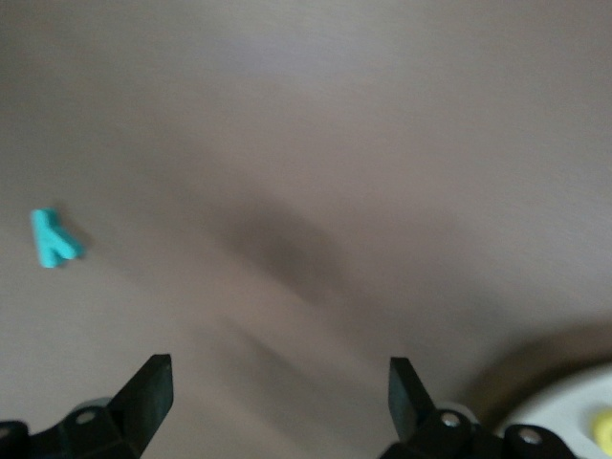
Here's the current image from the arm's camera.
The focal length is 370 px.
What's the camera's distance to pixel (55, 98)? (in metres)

0.197 m.

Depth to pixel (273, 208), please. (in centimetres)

19.7 cm.

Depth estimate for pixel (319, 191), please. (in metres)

0.191 m.

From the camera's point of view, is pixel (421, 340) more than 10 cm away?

Yes.

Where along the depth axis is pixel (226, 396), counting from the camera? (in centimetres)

23.1 cm.

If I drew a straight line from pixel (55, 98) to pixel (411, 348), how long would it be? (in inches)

9.3 in.

